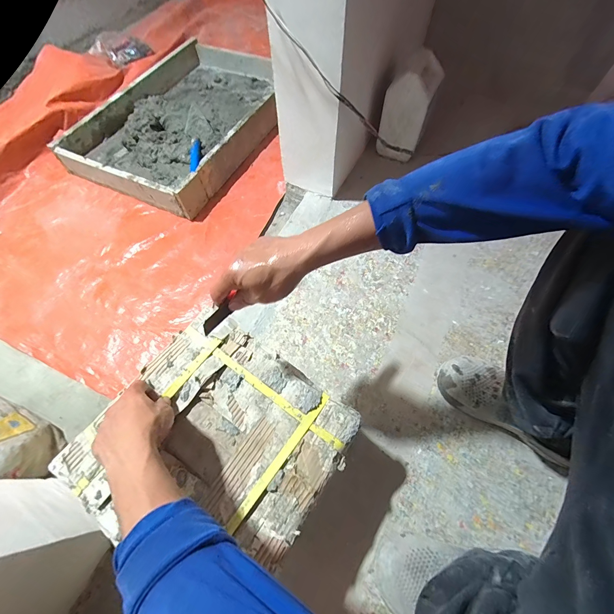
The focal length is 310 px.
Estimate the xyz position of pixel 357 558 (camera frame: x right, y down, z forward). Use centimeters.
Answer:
(8.2, 41.2, 50.1)

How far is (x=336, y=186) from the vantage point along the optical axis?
82.1 centimetres

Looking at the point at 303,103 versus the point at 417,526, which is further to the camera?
the point at 303,103

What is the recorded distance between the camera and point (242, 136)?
3.177 ft

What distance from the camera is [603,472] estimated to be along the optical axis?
0.306m

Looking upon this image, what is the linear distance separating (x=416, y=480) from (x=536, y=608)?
0.340 meters

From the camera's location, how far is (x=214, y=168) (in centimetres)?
93.0

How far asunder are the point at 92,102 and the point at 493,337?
1558 millimetres

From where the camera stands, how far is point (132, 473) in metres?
0.279

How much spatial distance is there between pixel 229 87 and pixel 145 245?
0.794 meters

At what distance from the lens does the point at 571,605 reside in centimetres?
21.9

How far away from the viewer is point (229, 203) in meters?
0.940

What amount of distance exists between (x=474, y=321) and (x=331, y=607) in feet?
1.925

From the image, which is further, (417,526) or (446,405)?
(446,405)

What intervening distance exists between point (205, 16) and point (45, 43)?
71.9 centimetres

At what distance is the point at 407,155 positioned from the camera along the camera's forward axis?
818 mm

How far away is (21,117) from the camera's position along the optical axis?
1.100 metres

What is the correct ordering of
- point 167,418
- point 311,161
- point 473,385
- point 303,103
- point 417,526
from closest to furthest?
point 167,418 → point 417,526 → point 473,385 → point 303,103 → point 311,161

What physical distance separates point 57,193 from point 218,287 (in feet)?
3.317

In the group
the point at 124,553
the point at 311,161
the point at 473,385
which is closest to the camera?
the point at 124,553

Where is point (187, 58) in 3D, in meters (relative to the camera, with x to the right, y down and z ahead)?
(-0.491, -1.017, 1.256)

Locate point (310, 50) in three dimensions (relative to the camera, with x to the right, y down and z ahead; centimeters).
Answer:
(0.7, -47.3, 56.5)
